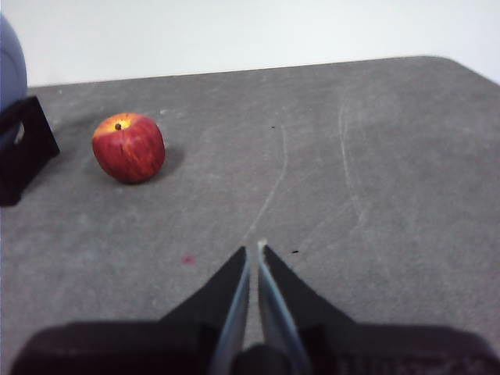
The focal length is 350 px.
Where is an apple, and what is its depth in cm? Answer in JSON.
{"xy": [127, 140], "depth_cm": 35.8}
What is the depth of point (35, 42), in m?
0.681
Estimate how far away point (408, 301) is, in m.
0.247
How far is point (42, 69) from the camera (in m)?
0.710
